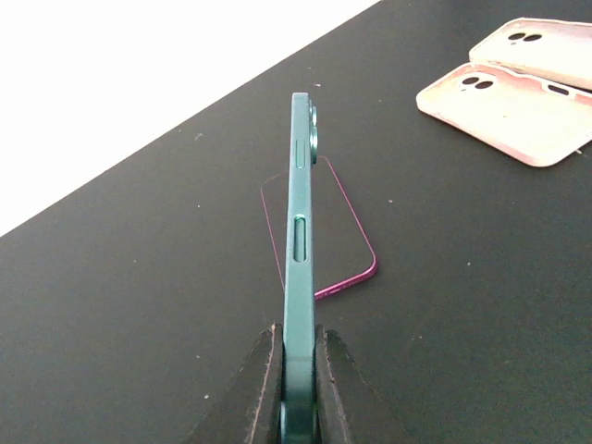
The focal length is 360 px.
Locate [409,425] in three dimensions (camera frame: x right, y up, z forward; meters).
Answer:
(0.058, -0.104, 0.187)

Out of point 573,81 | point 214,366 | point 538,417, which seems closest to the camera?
point 538,417

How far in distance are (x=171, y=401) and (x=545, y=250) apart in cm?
26.2

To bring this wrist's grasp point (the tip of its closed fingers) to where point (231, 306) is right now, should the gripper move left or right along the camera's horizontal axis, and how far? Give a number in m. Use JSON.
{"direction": "left", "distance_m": 0.051}

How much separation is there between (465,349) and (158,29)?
0.527m

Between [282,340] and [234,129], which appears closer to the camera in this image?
[282,340]

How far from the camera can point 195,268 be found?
0.327m

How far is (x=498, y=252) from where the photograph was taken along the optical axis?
0.758 ft

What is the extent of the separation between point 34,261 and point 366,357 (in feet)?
1.432

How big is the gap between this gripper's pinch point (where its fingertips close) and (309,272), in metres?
0.021

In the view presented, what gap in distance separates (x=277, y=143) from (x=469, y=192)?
0.730 feet

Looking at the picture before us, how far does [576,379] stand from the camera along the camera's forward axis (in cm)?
17.3

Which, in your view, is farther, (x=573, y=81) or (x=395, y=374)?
(x=573, y=81)

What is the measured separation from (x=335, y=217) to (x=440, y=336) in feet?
0.399

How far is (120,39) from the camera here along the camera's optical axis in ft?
1.573

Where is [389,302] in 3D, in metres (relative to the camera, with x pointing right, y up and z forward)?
(0.060, -0.051, 0.236)

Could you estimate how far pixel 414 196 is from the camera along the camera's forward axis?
0.289 metres

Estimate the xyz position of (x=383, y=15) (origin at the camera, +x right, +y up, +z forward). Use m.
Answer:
(0.133, 0.322, 0.553)

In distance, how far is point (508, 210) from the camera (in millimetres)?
249

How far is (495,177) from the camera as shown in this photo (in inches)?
10.67

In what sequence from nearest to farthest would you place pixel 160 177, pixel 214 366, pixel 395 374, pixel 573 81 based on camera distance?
pixel 395 374 → pixel 214 366 → pixel 573 81 → pixel 160 177

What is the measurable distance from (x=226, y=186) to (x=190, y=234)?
68mm

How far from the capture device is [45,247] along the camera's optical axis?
46.1 cm

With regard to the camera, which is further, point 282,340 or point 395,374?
point 395,374

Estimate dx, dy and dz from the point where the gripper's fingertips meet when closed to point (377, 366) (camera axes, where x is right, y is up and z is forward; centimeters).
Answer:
(4.7, -5.0, 11.6)

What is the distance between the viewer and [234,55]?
0.554 m

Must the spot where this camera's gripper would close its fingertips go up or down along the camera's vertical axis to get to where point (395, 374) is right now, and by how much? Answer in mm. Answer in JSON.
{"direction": "down", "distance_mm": 52}
